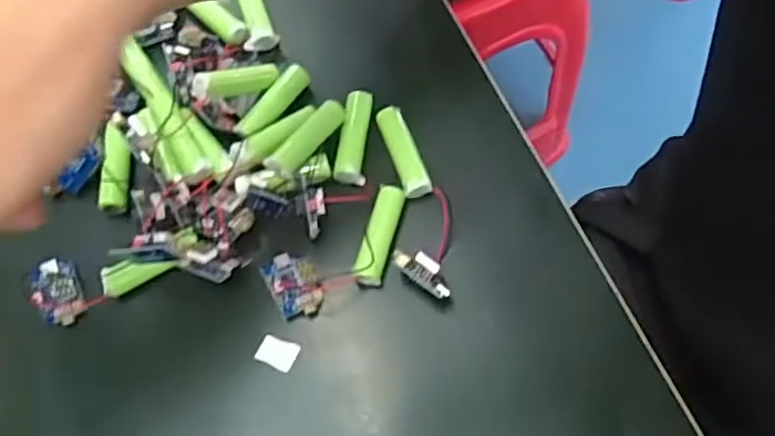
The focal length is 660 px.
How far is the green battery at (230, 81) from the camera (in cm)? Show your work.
Endpoints: (190, 88), (278, 76)
Real size ~ 4.7 cm
Size in pixels = sqrt((278 - 190)**2 + (88 - 76)**2) = 89 px
Distance from the camera = focal length * real size / size in pixels = 660 * 4.7 / 89 = 34.9 cm
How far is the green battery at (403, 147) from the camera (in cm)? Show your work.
Endpoints: (386, 107), (421, 196)
Real size ~ 5.1 cm
Size in pixels = sqrt((421 - 386)**2 + (196 - 107)**2) = 96 px
Distance from the camera = focal length * real size / size in pixels = 660 * 5.1 / 96 = 35.1 cm
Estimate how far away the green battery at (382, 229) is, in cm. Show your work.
Endpoints: (393, 185), (363, 285)
Real size ~ 5.2 cm
Size in pixels = sqrt((393 - 363)**2 + (285 - 185)**2) = 104 px
Distance from the camera = focal length * real size / size in pixels = 660 * 5.2 / 104 = 33.0 cm
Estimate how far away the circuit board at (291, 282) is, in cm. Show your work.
Endpoints: (280, 253), (310, 316)
Real size ~ 3.5 cm
Size in pixels = sqrt((310 - 280)**2 + (316 - 253)**2) = 70 px
Distance from the camera = focal length * real size / size in pixels = 660 * 3.5 / 70 = 33.0 cm
